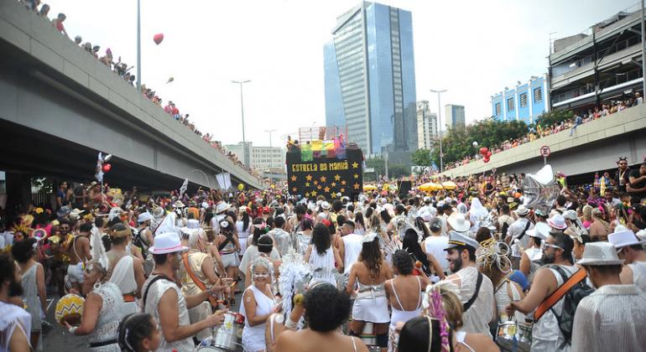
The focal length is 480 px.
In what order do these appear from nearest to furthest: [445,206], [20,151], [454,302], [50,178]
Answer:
[454,302], [445,206], [20,151], [50,178]

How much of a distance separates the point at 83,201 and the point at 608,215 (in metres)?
15.6

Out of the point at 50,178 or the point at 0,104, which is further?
the point at 50,178

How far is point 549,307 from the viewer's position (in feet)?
13.1

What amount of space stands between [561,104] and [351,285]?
181ft

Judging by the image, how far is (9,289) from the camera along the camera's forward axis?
148 inches

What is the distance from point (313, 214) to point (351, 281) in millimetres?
7258

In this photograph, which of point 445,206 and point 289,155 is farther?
point 289,155

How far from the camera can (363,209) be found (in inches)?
555

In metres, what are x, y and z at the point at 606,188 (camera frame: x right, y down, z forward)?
(8.78, 0.38, 14.92)

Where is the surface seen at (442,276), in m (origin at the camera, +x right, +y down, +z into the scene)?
(1.65, 1.40, 6.64)

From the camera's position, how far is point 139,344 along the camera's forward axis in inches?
120

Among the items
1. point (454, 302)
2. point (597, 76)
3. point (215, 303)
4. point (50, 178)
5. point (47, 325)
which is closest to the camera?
point (454, 302)

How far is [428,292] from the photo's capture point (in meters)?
2.67

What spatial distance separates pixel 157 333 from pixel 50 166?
2534cm

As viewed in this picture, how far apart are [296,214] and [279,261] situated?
4.36 metres

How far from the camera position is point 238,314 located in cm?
427

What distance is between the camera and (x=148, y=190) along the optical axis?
144 ft

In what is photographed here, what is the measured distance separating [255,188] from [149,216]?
141ft

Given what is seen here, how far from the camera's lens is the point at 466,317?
166 inches

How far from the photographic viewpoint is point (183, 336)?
3.78 meters

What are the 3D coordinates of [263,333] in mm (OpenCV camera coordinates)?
(-563, 1506, 4582)

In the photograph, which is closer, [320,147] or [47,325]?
[47,325]
